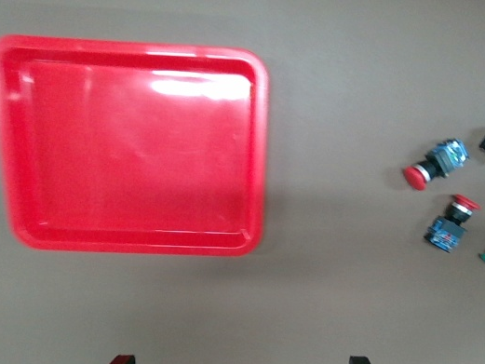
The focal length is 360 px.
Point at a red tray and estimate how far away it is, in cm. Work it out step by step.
Position in the image: (131, 143)
Edges: (119, 251), (128, 42)
Size in pixels = √((128 - 119)² + (251 - 42)²) = 209 px
Real size ≈ 26.3 cm
Depth = focal length × real size / size in pixels = 360 × 26.3 / 209 = 45.3 cm
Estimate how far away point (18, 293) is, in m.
0.528
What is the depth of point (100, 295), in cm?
53.4
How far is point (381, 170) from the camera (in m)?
0.507
